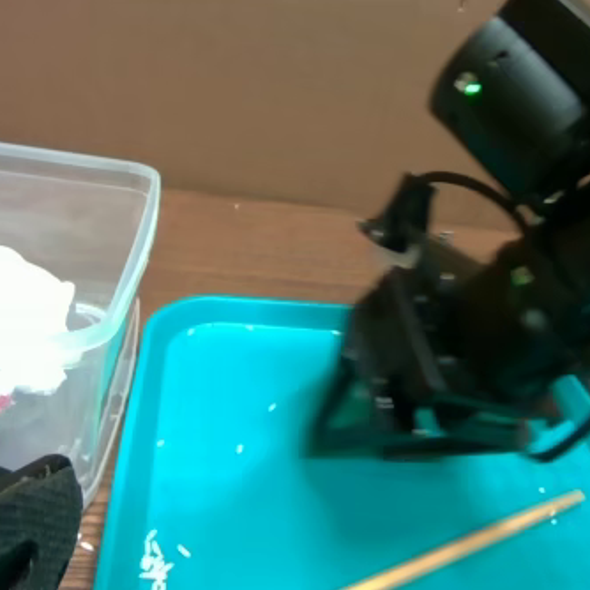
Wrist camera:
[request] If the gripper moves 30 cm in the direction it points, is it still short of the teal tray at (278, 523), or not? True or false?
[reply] false
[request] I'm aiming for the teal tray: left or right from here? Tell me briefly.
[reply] Hmm, left.
